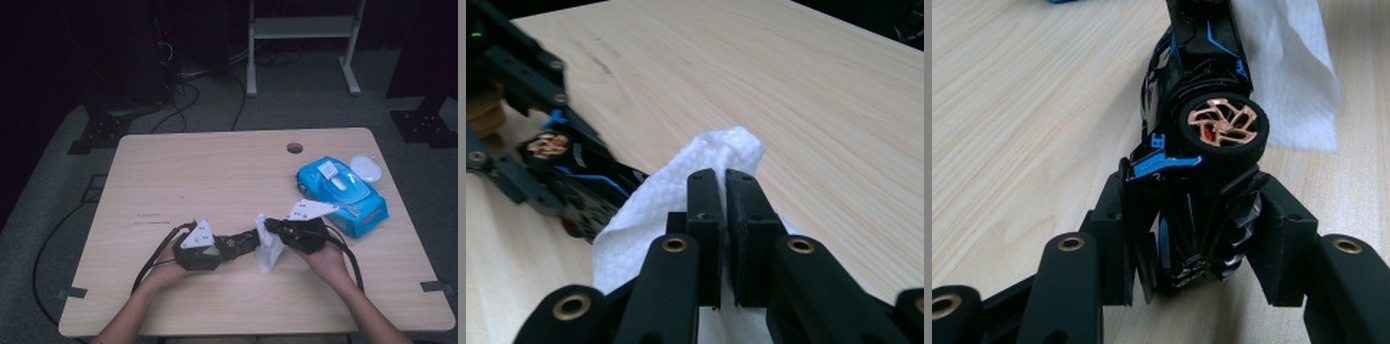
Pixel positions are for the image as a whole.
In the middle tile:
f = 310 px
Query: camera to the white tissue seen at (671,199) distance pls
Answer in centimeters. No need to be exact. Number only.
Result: 10
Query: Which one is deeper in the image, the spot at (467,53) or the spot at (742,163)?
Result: spot at (467,53)
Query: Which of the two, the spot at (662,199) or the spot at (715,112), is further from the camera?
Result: spot at (715,112)
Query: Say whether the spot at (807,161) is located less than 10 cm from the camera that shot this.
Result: Nope
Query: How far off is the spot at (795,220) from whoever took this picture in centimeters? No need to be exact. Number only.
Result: 20
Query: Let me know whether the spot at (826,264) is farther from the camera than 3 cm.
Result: Yep
